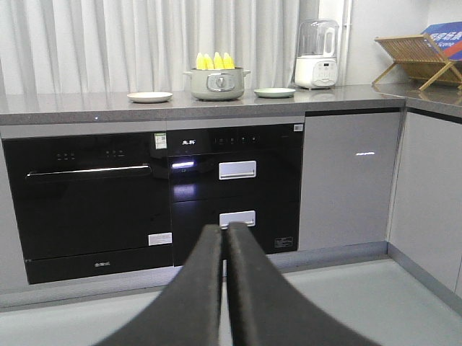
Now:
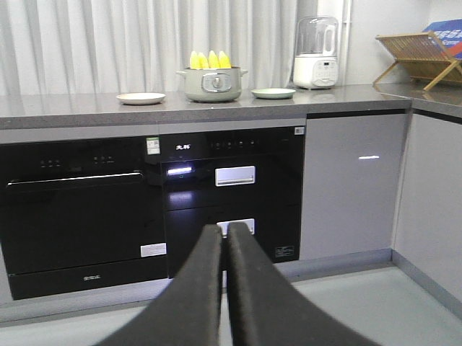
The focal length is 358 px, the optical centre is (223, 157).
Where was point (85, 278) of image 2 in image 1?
[96, 265]
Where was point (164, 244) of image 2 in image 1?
[170, 234]
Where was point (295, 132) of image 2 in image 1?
[294, 129]
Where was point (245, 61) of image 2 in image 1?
[249, 62]
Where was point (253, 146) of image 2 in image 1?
[254, 142]
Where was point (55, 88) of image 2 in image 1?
[69, 87]
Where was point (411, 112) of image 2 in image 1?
[406, 111]
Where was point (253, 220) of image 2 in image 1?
[253, 212]
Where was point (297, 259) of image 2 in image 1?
[296, 249]
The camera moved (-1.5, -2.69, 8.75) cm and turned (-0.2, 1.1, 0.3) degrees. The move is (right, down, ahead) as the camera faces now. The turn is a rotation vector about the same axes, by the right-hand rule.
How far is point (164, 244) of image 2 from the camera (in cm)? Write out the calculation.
Same point in image 1: (170, 234)
Lens distortion: small
With the camera's turn undone = (170, 234) rotated by (0.2, -1.1, -0.3) degrees = (163, 233)
Parallax in y = 233 - 244 = -11 px
Pixels from centre = 233 - 157 = 76 px
Depth = (focal length * move down - pixels from centre * move ahead) / parallax = (358 * (-2.69) - 76 * 8.75) / (-11) = (-963.02 - 665) / (-11) = -1628.02 / (-11) = 148.0 cm
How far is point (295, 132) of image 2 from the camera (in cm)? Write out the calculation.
Same point in image 1: (294, 129)
Lens distortion: small
With the camera's turn undone = (294, 129) rotated by (0.2, -1.1, -0.3) degrees = (287, 127)
Parallax in x = 287 - 295 = -8 px, too small to triangulate
Estimated depth ≈ 143.5 cm
